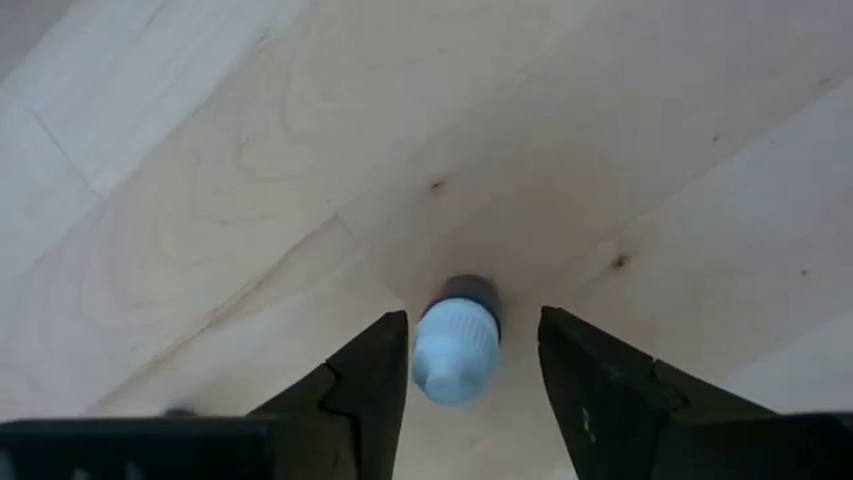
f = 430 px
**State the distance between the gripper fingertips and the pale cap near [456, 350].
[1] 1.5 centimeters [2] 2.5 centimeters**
2

